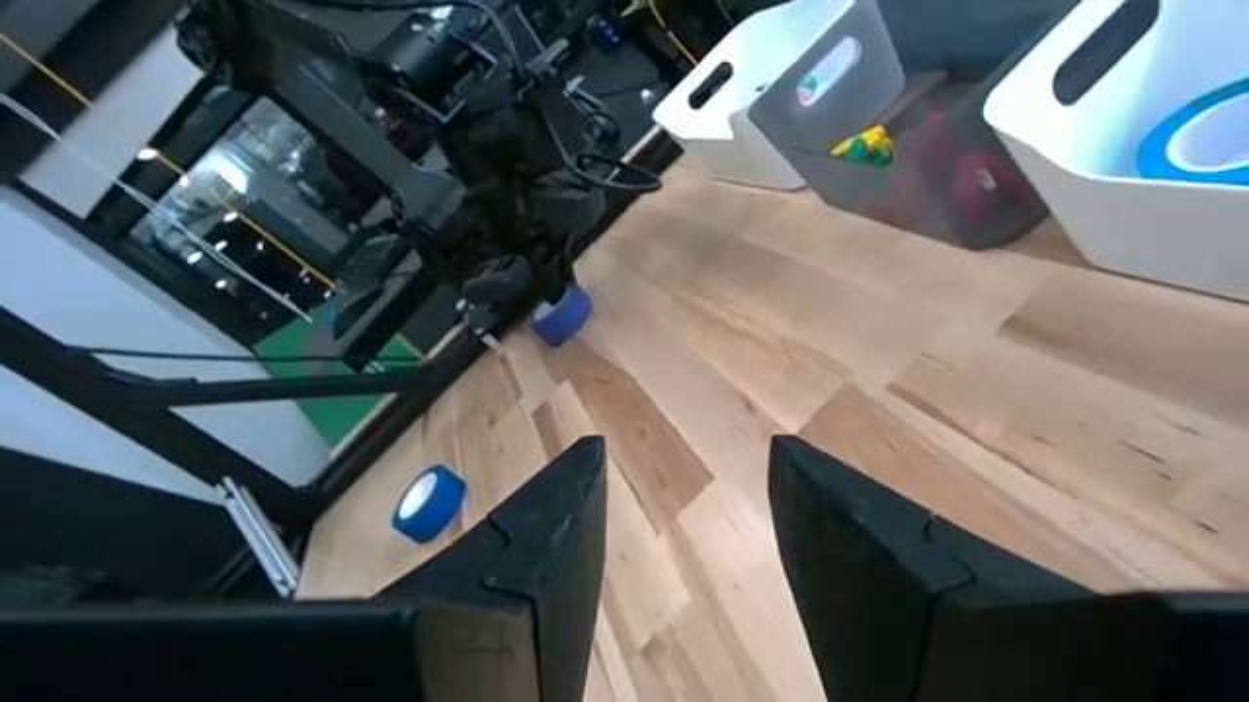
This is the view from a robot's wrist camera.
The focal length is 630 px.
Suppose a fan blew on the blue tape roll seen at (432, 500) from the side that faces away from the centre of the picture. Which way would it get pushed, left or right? right
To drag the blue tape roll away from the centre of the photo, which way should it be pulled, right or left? left
